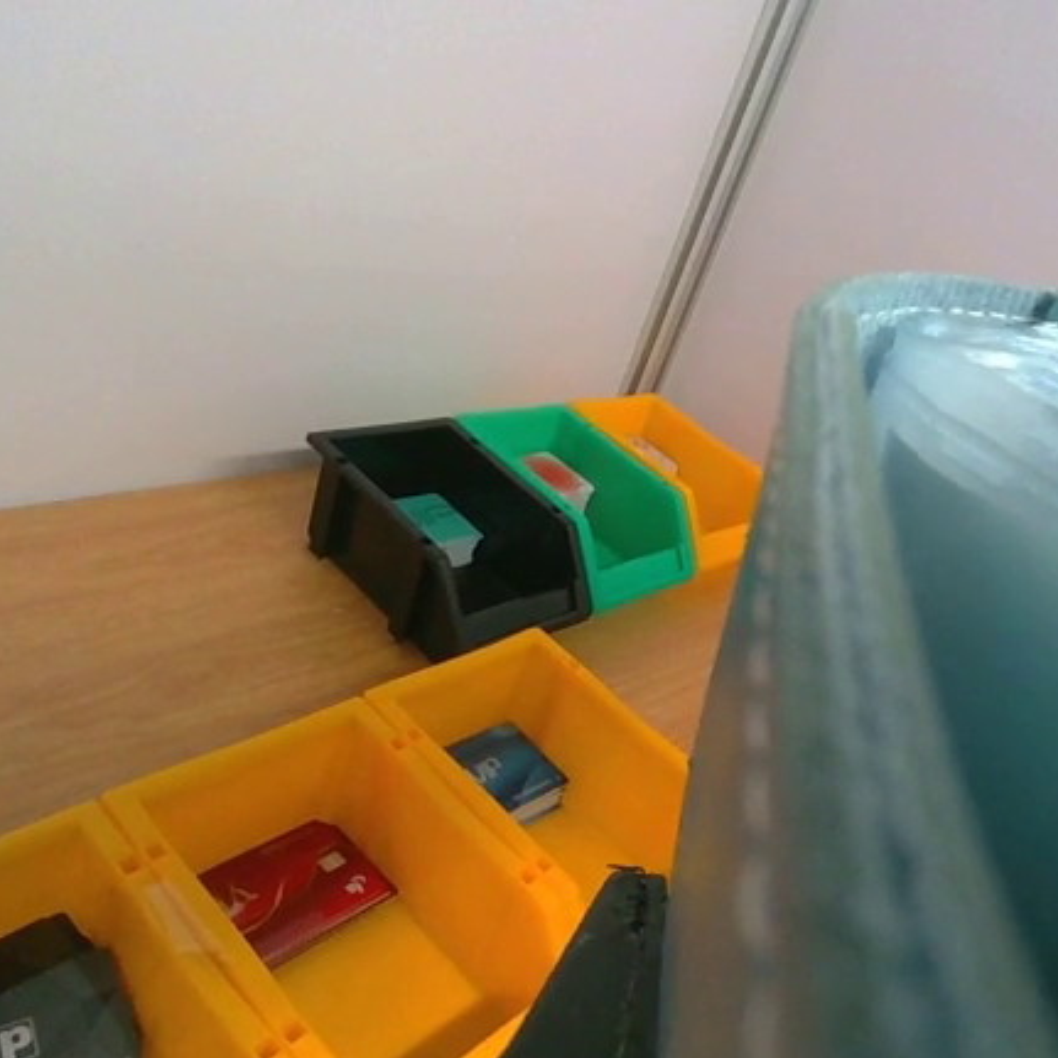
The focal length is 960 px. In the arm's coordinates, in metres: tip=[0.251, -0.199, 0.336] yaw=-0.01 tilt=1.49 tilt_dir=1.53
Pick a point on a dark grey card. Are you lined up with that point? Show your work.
Dark grey card: pixel (8, 1056)
Going straight down, the gripper lands: below the picture
Error right in the picture ≈ -0.133 m
Error up in the picture ≈ 0.125 m
Picture right, in the arm's axes = (cos(yaw), sin(yaw)) = (cos(-0.01), sin(-0.01)) = (1.000, -0.010)
Picture up, in the arm's axes = (-sin(yaw), cos(yaw)) = (0.010, 1.000)
Move = error right × picture right + error up × picture up = -0.133 × (1.000, -0.010) + 0.125 × (0.010, 1.000) = (-0.132, 0.126) m
New position = tip + move = (0.251, -0.199) + (-0.132, 0.126) = (0.119, -0.073) m
Length of the move = √((-0.132)² + 0.126²) = 0.182 m
Lined up (within 0.02 m)? 0.182 ≥ 0.02, so no
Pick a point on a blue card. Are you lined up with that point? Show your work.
Blue card: pixel (509, 769)
Going straight down, the gripper lands: below the picture
Error right in the picture ≈ 0.010 m
Error up in the picture ≈ 0.332 m
Picture right, in the arm's axes = (cos(yaw), sin(yaw)) = (cos(-0.01), sin(-0.01)) = (1.000, -0.010)
Picture up, in the arm's axes = (-sin(yaw), cos(yaw)) = (0.010, 1.000)
Move = error right × picture right + error up × picture up = 0.010 × (1.000, -0.010) + 0.332 × (0.010, 1.000) = (0.013, 0.332) m
New position = tip + move = (0.251, -0.199) + (0.013, 0.332) = (0.264, 0.133) m
Length of the move = √(0.013² + 0.332²) = 0.332 m
Lined up (within 0.02 m)? 0.332 ≥ 0.02, so no
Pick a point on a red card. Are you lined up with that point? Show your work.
Red card: pixel (290, 884)
Going straight down, the gripper lands: below the picture
Error right in the picture ≈ -0.074 m
Error up in the picture ≈ 0.233 m
Picture right, in the arm's axes = (cos(yaw), sin(yaw)) = (cos(-0.01), sin(-0.01)) = (1.000, -0.010)
Picture up, in the arm's axes = (-sin(yaw), cos(yaw)) = (0.010, 1.000)
Move = error right × picture right + error up × picture up = -0.074 × (1.000, -0.010) + 0.233 × (0.010, 1.000) = (-0.072, 0.234) m
New position = tip + move = (0.251, -0.199) + (-0.072, 0.234) = (0.179, 0.035) m
Length of the move = √((-0.072)² + 0.234²) = 0.245 m
Lined up (within 0.02 m)? 0.245 ≥ 0.02, so no
